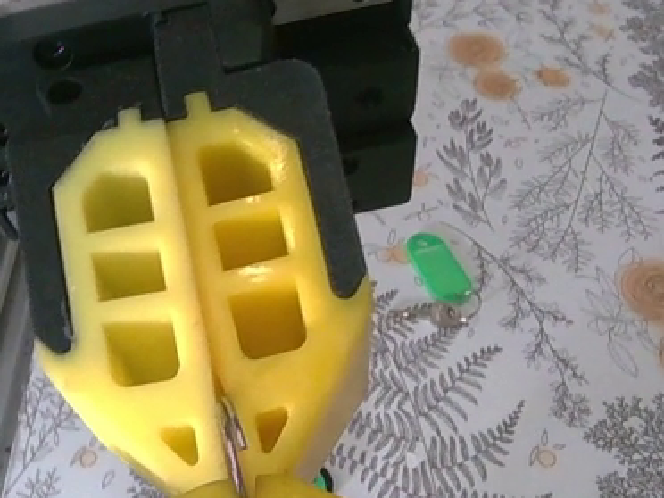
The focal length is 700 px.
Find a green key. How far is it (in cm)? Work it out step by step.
Pixel: (436, 263)
Endpoints: (415, 236), (461, 301)
Apparent size = √((461 - 415)² + (301 - 236)²) = 80 px
Physical size ≈ 4.4 cm
Distance from the camera = focal length · physical size / apparent size = 700 · 4.4 / 80 = 38.5 cm
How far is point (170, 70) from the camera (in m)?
0.114
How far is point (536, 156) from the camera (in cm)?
41.7
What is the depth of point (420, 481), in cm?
30.0
